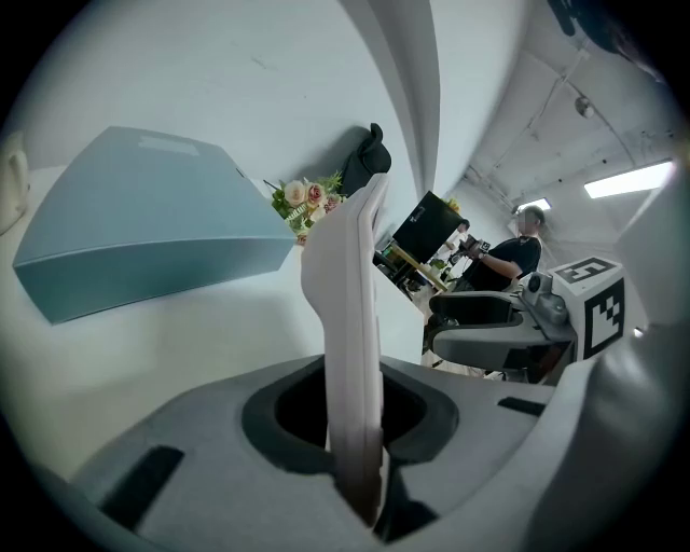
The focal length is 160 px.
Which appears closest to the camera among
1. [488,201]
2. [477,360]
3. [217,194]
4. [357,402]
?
[357,402]

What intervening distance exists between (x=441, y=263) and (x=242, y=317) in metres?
1.523

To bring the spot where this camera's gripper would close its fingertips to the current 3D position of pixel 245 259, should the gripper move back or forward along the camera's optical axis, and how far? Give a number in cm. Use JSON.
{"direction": "forward", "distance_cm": 3.8}

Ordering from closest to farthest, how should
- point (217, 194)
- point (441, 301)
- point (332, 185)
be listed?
point (217, 194), point (441, 301), point (332, 185)

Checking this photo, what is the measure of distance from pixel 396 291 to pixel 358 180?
1.723 feet

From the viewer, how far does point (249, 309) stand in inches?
5.80

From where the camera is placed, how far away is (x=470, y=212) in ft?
12.481

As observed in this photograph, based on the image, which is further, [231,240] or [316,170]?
[316,170]

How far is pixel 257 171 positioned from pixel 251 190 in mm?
348

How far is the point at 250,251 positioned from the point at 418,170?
1952mm

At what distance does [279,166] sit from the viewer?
1.578 feet

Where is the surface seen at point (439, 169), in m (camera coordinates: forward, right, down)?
(1.398, 0.994, -1.091)

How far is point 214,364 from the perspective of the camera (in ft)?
0.307

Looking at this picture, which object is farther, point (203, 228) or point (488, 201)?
point (488, 201)

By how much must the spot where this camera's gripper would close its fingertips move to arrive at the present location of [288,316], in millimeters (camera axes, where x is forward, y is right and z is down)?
(63, -71, -5)

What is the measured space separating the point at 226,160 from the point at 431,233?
4.320ft

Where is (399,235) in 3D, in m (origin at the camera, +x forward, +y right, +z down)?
(1.295, 0.454, -0.315)

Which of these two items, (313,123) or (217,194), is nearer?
(217,194)

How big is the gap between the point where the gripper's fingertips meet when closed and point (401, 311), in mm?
285

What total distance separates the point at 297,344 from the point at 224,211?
0.150m

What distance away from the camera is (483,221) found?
144.80 inches

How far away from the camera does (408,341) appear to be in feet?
0.937

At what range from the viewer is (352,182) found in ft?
1.999

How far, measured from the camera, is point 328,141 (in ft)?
1.754

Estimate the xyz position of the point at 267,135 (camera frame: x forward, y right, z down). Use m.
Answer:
(0.361, -0.223, -0.402)

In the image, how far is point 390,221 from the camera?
7.628 feet

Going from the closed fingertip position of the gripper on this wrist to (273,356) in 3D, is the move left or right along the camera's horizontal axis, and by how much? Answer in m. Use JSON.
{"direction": "left", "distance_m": 0.072}
